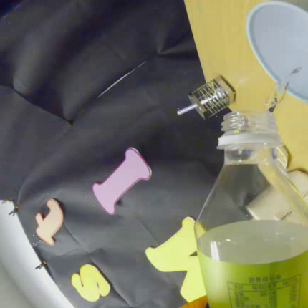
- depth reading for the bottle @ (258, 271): 7.6 centimetres
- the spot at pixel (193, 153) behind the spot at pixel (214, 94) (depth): 28.5 centimetres
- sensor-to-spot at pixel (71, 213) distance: 105.8 centimetres
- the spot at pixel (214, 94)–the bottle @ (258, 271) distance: 52.9 centimetres
